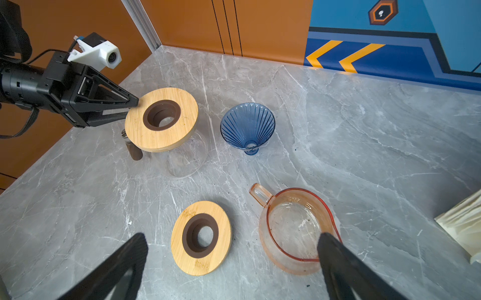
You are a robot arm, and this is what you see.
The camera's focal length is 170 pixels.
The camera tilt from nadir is 32°.
